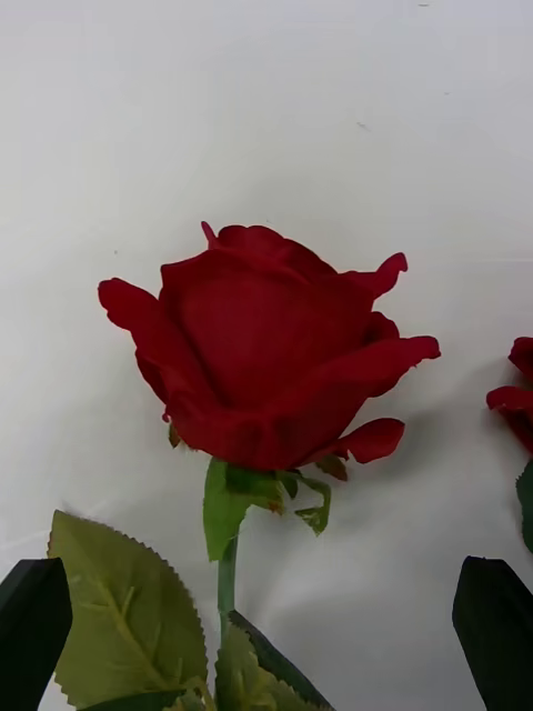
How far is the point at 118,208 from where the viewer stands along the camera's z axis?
0.577 ft

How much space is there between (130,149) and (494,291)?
0.158 meters

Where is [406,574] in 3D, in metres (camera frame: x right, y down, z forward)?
(0.051, 0.078, 0.153)

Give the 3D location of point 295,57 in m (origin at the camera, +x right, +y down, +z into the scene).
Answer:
(0.014, -0.128, 0.185)

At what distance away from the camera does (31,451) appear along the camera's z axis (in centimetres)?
16.1

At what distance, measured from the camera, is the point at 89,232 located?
17.4 cm

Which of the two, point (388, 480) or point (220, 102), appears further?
point (220, 102)

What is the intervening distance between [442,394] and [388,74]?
136mm

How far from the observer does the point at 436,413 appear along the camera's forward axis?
0.161 meters

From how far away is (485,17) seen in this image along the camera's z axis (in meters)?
0.186

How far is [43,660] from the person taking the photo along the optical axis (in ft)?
0.277

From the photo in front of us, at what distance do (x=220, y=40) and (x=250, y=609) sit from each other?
229 millimetres

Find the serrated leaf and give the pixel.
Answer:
[122,611]

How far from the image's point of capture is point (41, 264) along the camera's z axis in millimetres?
173

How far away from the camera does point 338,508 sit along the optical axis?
0.157 m

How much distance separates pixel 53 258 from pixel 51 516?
99mm

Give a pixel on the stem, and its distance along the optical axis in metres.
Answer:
[229,579], 0.148 metres

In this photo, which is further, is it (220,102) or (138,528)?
(220,102)
